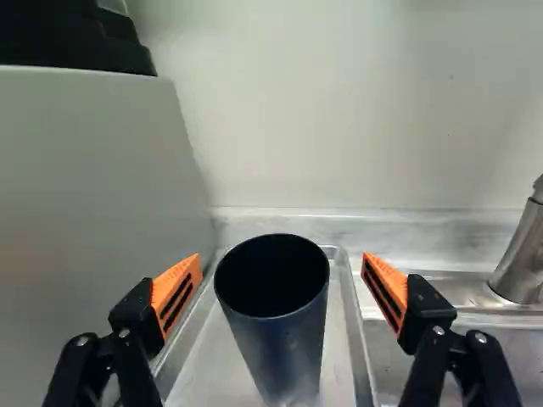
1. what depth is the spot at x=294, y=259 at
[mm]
around 184mm
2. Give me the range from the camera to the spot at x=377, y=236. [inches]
around 14.7in
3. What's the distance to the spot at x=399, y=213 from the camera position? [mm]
around 365mm
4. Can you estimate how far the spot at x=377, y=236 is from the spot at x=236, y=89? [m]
around 0.352m
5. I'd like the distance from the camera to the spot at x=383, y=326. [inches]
around 11.5in
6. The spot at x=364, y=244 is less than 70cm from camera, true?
yep
